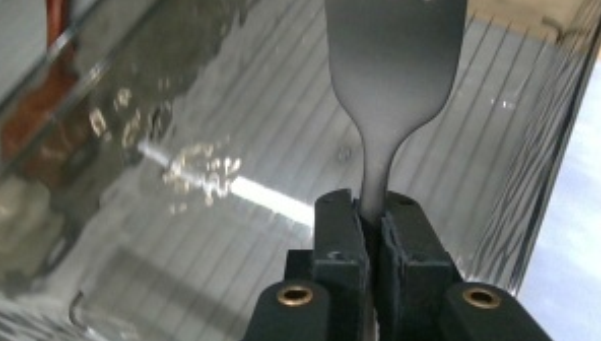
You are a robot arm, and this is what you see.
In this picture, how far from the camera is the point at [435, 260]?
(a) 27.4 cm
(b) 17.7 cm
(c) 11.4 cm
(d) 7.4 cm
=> (d)
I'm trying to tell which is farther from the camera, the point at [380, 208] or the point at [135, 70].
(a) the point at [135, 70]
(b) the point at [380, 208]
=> (a)
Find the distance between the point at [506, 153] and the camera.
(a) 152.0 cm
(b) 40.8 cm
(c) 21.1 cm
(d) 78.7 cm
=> (c)
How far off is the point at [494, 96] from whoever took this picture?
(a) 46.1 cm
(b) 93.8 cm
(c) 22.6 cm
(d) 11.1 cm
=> (c)
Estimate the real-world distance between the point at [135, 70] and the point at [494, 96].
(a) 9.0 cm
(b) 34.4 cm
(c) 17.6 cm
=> (c)
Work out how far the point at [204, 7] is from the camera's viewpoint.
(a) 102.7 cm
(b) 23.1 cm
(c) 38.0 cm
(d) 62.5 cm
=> (b)
